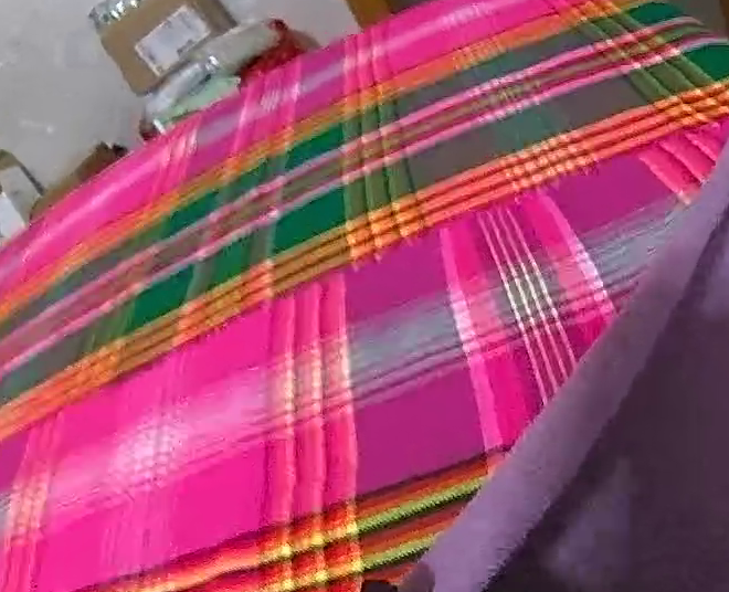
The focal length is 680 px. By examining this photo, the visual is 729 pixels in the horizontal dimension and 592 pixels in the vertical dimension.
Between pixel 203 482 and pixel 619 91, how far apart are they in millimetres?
217

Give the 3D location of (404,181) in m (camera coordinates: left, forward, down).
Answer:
(-0.016, 0.279, -0.047)

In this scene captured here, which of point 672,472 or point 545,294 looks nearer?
point 672,472

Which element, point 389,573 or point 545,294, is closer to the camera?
point 389,573

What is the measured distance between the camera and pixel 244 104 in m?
0.46

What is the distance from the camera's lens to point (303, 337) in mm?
233

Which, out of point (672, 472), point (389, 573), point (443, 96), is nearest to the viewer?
point (672, 472)

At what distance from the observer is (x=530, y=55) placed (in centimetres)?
32.1

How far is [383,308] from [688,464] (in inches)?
4.87

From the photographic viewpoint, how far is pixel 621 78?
26.7 cm

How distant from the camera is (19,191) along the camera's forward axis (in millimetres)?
1346

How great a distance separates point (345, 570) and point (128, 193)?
0.36m

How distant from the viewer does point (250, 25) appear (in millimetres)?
1089

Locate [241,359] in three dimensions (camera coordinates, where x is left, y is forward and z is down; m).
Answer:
(0.044, 0.241, 0.022)

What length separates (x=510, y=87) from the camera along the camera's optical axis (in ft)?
0.99

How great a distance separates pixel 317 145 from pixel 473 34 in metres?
0.12

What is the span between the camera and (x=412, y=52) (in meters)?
0.39

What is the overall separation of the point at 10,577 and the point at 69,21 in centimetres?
128.1

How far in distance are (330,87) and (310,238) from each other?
0.553ft

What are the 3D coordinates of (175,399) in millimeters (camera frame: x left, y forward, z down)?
(71, 245, 36)

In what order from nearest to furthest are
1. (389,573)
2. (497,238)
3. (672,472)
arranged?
1. (672,472)
2. (389,573)
3. (497,238)

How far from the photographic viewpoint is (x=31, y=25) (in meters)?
1.21

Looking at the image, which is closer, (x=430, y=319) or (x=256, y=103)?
(x=430, y=319)
